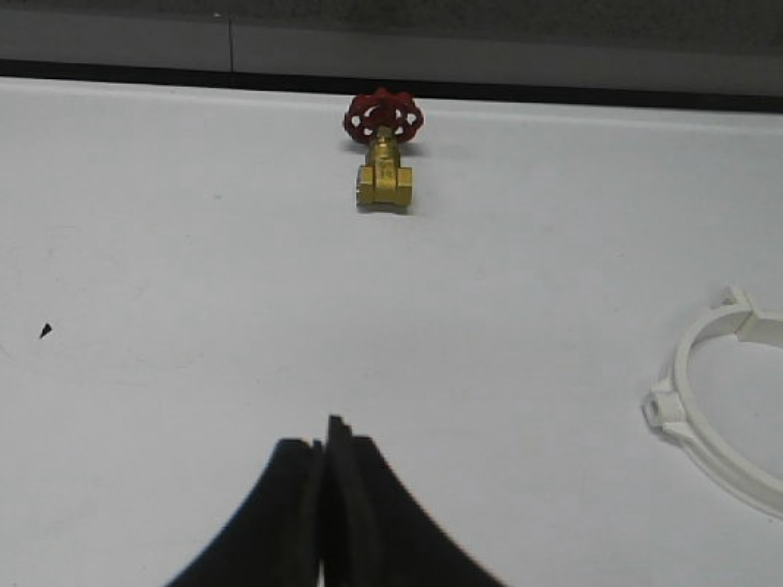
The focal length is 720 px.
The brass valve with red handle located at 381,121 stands 4.0 centimetres high.
